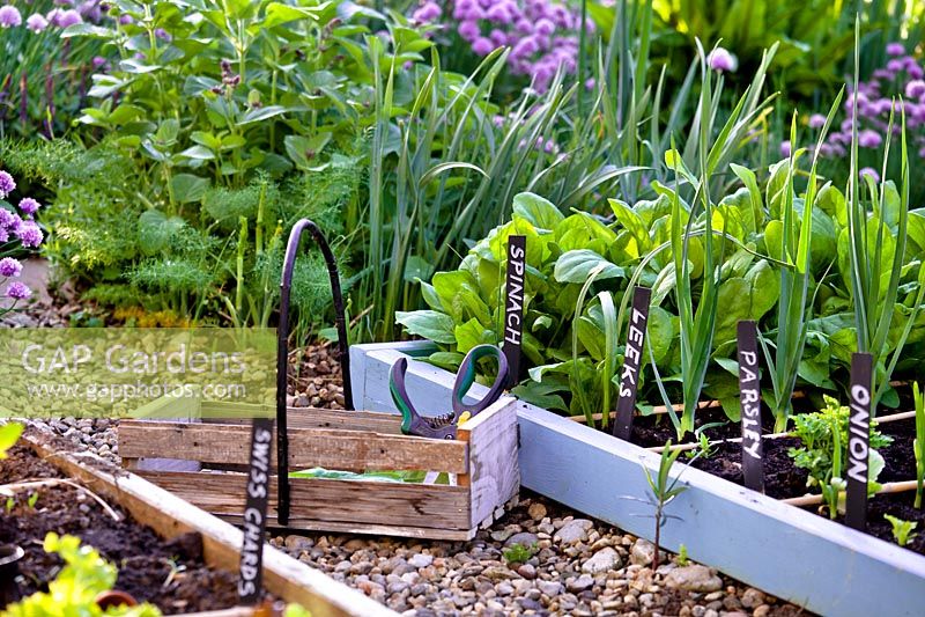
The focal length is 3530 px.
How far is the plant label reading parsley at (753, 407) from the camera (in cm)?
303.0
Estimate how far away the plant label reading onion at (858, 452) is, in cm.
293.2
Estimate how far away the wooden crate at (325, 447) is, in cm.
311.1
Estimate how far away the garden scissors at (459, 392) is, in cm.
316.8
